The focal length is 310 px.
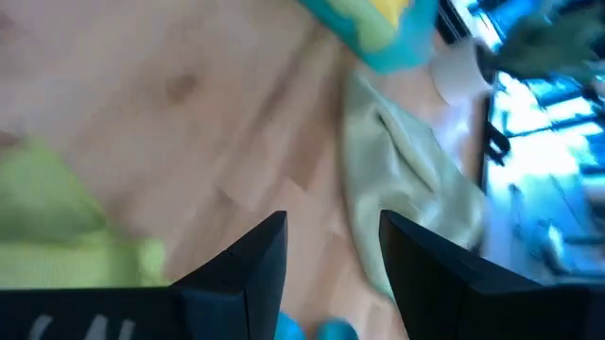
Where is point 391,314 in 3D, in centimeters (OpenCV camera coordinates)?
(10.0, 17.2, 36.3)

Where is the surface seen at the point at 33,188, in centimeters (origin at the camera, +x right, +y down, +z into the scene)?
(-15.7, 1.0, 17.4)

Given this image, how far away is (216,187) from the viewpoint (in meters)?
0.257

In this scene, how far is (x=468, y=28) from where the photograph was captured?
617 millimetres

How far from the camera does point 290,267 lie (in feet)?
0.944

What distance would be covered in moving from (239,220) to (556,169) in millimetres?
3617

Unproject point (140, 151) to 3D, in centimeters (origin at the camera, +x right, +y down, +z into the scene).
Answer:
(-12.3, -1.4, 22.4)

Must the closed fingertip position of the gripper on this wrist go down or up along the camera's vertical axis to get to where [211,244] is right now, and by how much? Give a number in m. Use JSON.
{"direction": "down", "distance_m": 0.041}

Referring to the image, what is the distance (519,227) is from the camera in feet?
9.112

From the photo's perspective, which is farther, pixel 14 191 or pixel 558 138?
pixel 558 138

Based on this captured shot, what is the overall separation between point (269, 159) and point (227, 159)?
0.044 meters

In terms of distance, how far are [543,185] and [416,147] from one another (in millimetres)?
3524

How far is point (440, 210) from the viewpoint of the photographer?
0.444 meters

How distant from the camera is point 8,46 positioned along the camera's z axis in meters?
0.188

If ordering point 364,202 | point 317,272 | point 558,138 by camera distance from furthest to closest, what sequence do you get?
point 558,138
point 364,202
point 317,272

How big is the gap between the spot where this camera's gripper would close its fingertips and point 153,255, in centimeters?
16.0

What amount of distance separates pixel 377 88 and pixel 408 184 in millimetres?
142

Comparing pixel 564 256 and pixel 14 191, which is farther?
pixel 564 256

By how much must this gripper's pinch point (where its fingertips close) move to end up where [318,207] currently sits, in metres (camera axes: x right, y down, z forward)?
(0.000, 0.020, 0.212)

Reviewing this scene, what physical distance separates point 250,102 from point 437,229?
0.989ft

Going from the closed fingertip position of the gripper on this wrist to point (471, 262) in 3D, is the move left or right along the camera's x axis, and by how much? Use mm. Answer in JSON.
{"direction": "right", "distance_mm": 26}

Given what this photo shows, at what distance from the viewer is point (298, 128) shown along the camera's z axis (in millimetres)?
323

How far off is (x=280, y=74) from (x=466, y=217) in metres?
0.343

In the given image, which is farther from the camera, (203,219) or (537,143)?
(537,143)

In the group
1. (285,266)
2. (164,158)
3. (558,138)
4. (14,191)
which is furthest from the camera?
(558,138)

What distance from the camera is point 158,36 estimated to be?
0.247 m

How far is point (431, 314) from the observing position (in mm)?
71
